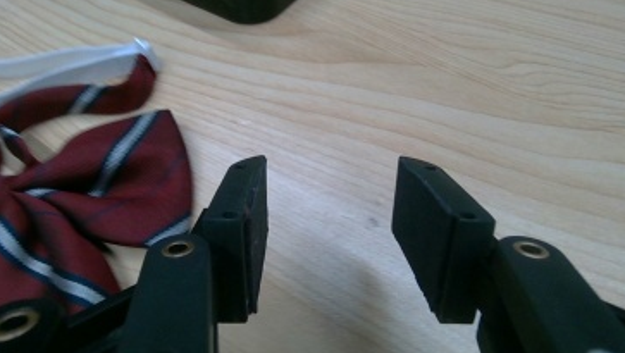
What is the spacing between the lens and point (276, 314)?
0.385ft

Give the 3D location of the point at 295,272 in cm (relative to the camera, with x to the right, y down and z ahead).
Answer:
(-0.6, 3.2, 12.5)

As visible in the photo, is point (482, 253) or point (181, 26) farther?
point (181, 26)

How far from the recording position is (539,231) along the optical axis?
0.441 feet

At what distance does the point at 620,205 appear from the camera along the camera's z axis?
0.462ft

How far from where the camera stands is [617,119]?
163 millimetres

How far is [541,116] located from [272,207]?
4.80 inches

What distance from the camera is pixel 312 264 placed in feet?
0.414

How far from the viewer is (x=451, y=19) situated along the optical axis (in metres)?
0.197

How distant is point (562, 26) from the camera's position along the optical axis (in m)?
0.196

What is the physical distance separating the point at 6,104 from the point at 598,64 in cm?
26.1

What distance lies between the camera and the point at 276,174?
0.475ft

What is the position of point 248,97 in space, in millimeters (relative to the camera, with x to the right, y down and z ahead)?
(-29, -35, 166)

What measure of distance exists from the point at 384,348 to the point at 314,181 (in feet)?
0.203

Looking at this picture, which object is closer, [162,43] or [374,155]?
[374,155]

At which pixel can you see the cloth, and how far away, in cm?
(47, 207), 12.0 cm

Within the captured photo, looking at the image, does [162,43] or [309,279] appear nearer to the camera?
[309,279]

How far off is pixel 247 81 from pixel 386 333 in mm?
119
